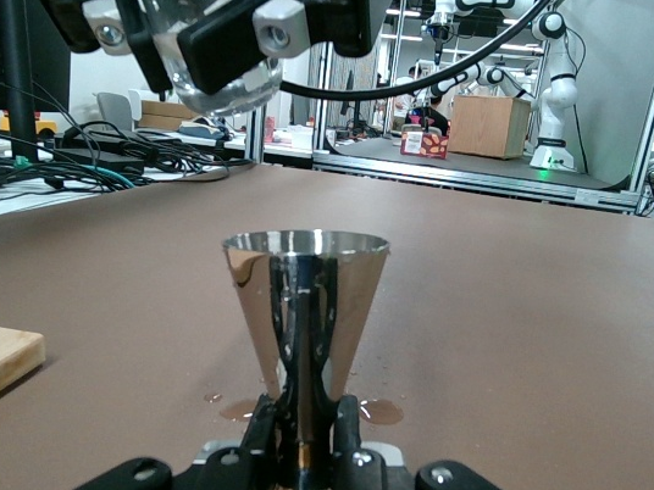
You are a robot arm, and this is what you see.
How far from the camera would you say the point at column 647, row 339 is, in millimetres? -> 402 millimetres
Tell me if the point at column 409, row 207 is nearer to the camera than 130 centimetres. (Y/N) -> Y
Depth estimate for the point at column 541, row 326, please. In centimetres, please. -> 41.0 centimetres
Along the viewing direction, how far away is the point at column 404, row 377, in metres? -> 0.308 metres
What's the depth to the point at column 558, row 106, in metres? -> 2.228 metres
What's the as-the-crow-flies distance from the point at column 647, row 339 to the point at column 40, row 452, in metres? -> 0.450 metres
